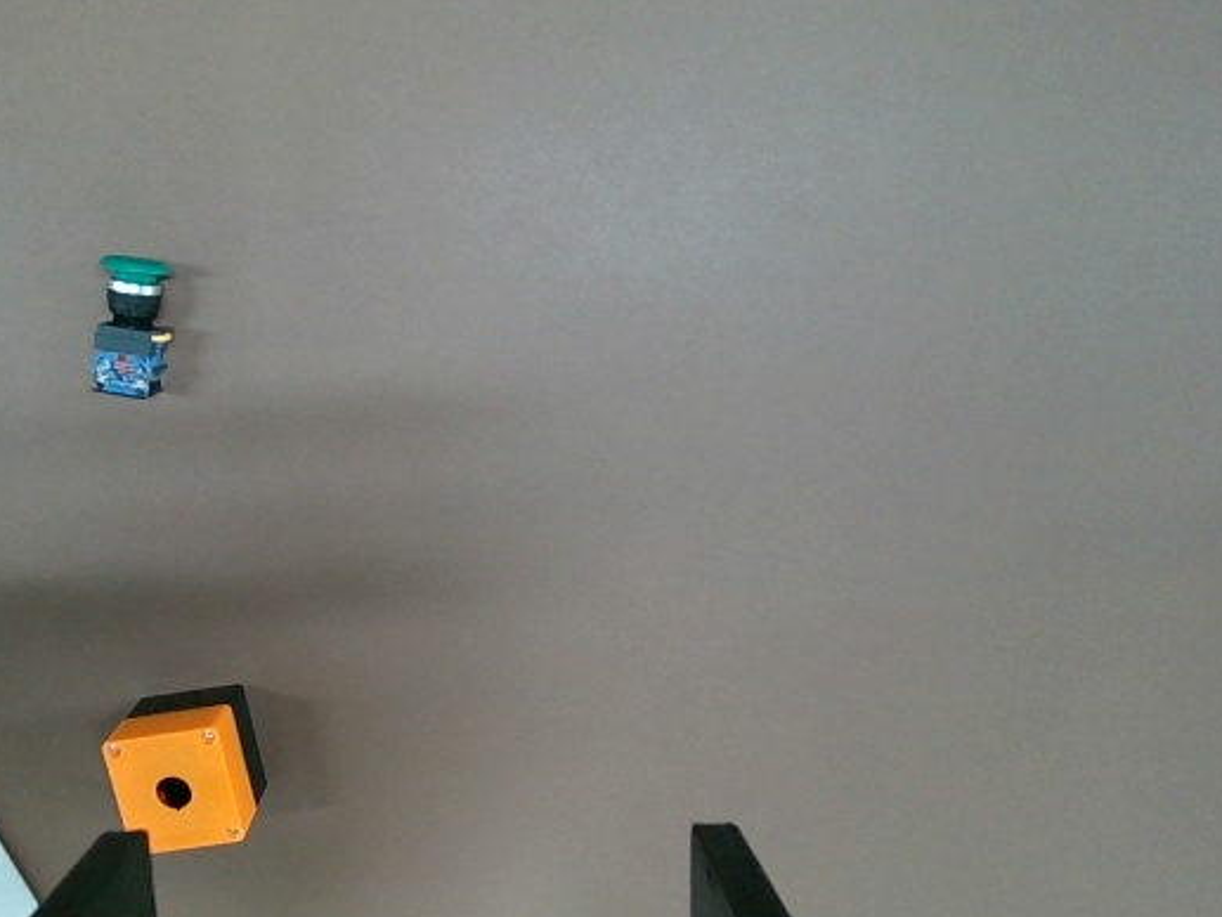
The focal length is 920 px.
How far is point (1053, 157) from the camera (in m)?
0.522
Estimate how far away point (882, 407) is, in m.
0.556
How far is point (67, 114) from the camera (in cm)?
52.1
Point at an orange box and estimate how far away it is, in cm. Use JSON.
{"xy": [180, 755], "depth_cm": 54.6}
